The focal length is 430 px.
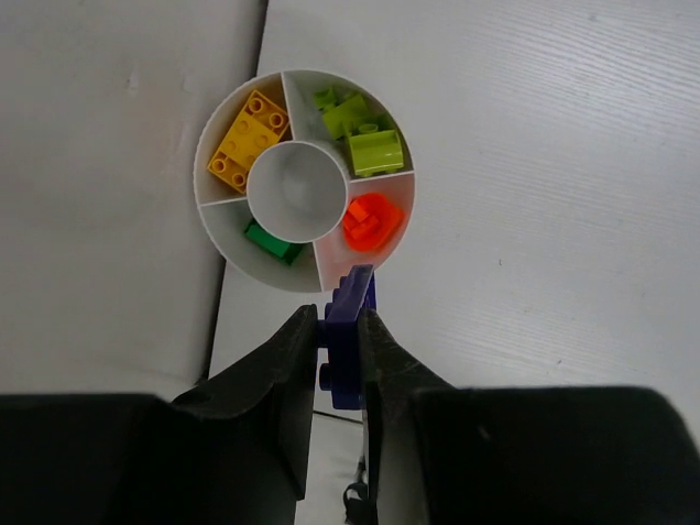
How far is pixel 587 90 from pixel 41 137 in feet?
1.530

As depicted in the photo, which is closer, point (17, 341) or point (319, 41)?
point (319, 41)

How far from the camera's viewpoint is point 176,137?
37.3cm

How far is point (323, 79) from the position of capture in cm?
28.1

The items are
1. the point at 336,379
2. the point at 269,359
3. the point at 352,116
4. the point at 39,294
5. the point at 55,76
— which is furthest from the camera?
the point at 39,294

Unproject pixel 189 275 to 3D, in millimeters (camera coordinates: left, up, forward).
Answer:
(151, -13, 406)

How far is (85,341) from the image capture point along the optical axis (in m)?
0.432

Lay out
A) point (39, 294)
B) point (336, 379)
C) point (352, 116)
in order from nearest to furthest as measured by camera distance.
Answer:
point (336, 379) < point (352, 116) < point (39, 294)

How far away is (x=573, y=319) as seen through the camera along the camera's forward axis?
1.289 feet

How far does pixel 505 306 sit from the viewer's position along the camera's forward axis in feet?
1.292

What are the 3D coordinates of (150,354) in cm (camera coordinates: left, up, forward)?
(20.1, -9.3, 43.1)

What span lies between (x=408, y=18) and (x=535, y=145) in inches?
5.67

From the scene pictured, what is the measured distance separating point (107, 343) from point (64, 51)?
0.268 meters

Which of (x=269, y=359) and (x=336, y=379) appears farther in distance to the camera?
(x=336, y=379)

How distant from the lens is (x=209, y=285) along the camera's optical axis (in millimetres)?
408

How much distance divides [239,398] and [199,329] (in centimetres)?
37.5

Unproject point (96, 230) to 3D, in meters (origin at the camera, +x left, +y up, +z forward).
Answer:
(0.237, 0.030, 0.401)

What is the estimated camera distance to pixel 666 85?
336mm

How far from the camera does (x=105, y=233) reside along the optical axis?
1.317ft

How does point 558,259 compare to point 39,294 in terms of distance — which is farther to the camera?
point 39,294

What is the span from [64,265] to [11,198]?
7.5 cm

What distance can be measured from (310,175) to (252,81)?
6.7 cm

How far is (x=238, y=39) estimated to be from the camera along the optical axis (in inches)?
13.71
